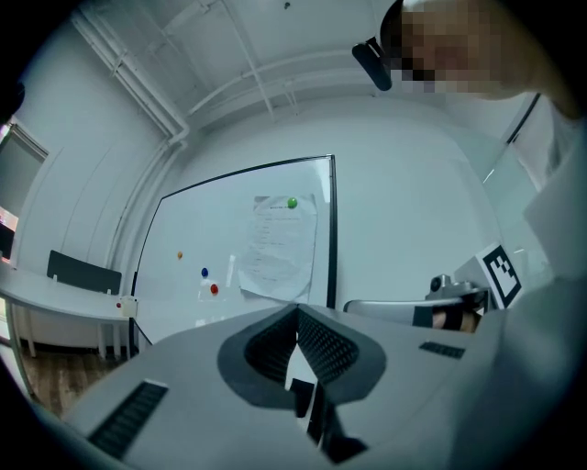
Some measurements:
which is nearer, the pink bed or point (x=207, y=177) no pink bed in this image
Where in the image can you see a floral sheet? no floral sheet in this image
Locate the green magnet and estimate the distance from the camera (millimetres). (x=292, y=203), 412 mm
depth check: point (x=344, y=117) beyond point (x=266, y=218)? yes
